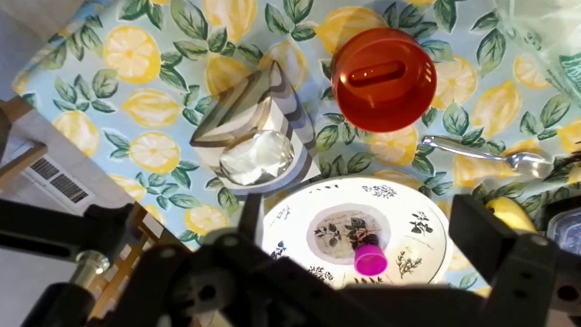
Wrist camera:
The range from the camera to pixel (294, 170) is 40.5 cm.
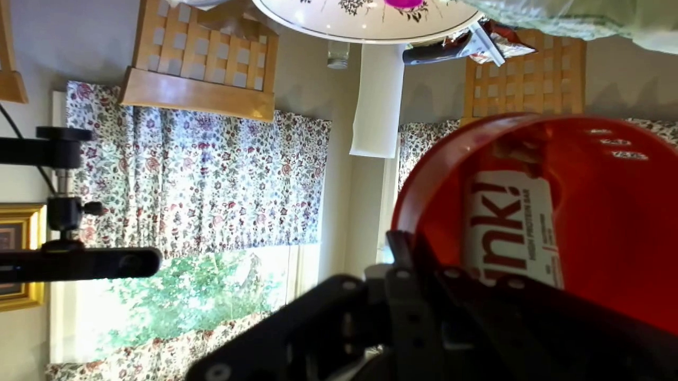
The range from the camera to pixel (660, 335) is 9.1 cm.
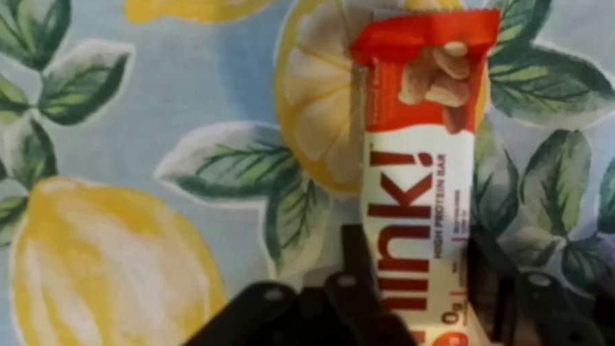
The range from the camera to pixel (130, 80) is 17.0 cm.
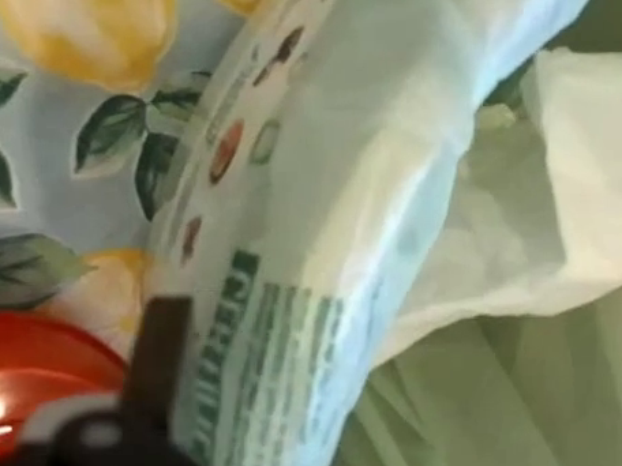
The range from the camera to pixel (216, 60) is 39.3 cm.
